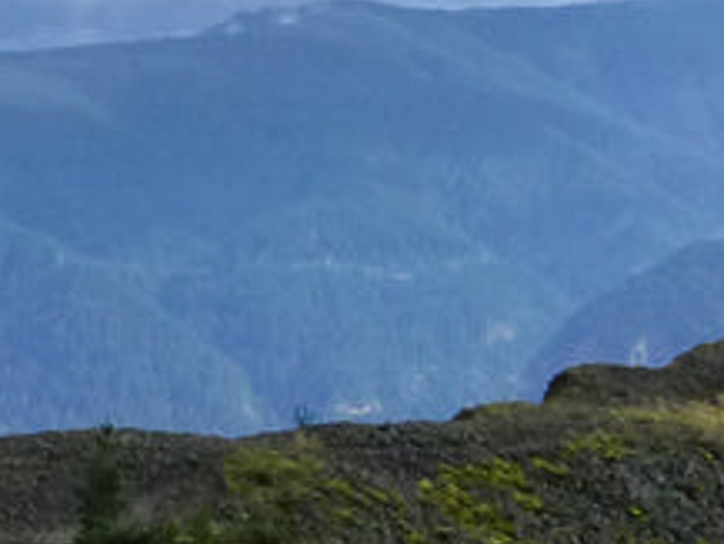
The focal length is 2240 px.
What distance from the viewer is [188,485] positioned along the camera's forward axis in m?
27.4

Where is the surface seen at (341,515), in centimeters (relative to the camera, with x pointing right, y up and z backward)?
(-20, -293, -2734)

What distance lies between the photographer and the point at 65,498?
29084 millimetres

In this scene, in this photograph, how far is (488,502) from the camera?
2863 centimetres

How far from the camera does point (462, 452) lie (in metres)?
30.3

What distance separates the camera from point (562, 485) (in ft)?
96.8

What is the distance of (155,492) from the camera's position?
26.7 meters

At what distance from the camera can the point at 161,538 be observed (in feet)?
74.7

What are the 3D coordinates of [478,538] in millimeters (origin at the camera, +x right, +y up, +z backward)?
(1430, -3237, -27330)

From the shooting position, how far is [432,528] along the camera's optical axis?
27642mm

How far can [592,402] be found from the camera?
117 ft
